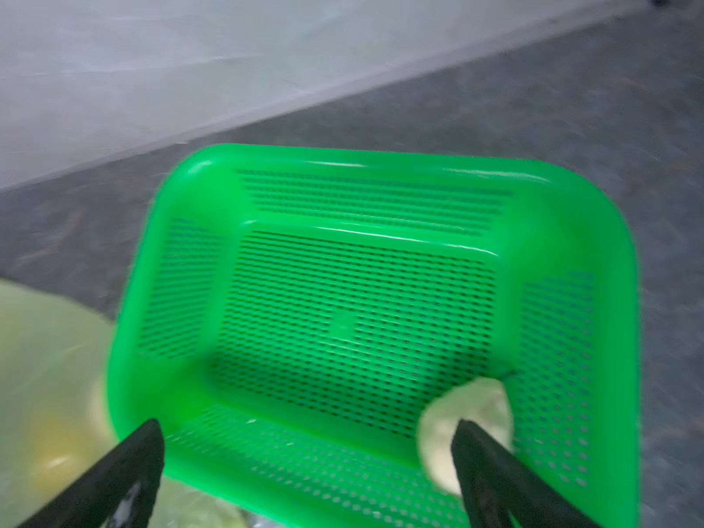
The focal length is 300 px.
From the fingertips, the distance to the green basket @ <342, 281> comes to 9.3 inches.
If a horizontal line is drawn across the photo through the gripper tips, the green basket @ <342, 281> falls above it.
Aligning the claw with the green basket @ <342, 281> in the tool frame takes 1.1 inches right and 2.9 inches down.
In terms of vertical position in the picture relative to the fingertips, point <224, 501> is further down.
